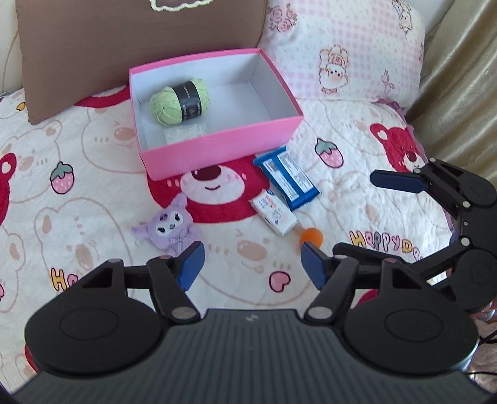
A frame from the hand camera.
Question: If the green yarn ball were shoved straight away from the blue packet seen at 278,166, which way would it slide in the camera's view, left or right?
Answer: Left

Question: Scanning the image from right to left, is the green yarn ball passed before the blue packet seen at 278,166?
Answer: No

